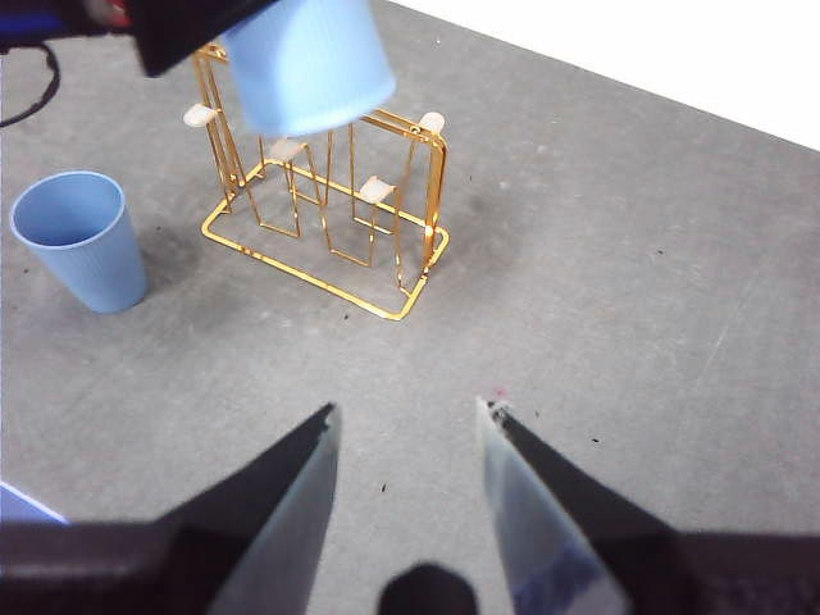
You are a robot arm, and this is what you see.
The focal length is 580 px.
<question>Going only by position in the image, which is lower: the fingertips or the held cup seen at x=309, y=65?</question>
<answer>The fingertips.</answer>
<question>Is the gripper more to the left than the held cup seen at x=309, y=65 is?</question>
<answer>No.</answer>
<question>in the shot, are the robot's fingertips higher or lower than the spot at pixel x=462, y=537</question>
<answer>Higher.</answer>
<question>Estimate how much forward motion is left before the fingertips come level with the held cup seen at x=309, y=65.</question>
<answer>7.0 inches.</answer>
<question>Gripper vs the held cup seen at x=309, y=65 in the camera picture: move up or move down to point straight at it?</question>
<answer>Up.</answer>
